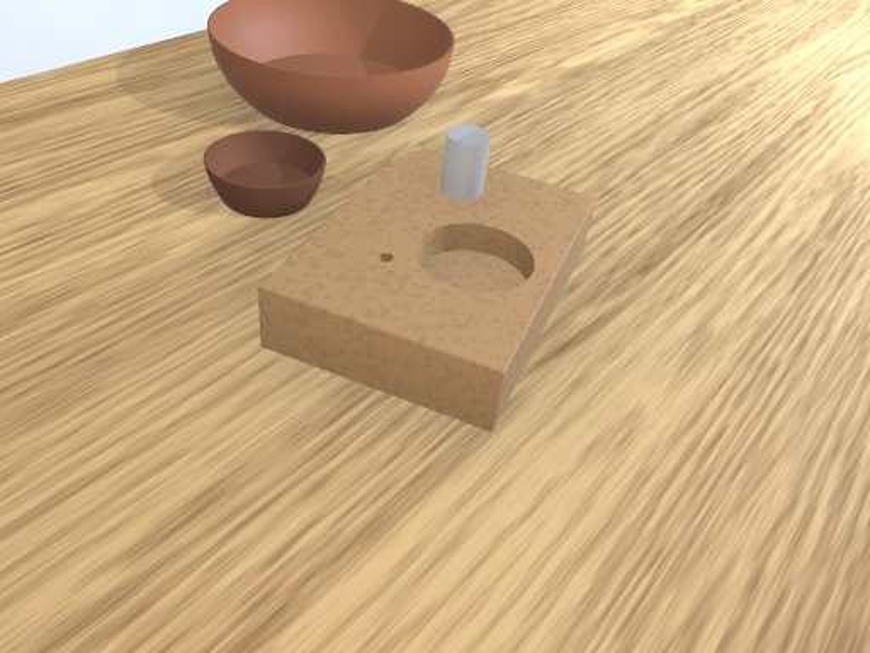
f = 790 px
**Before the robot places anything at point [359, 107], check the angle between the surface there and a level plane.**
68°

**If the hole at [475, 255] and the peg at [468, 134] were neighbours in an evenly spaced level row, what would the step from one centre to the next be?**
4.6 cm

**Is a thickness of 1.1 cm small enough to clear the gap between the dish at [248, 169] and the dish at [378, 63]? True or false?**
True

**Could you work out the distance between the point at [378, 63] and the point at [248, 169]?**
14.2 cm

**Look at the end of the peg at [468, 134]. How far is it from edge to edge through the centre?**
1.7 cm

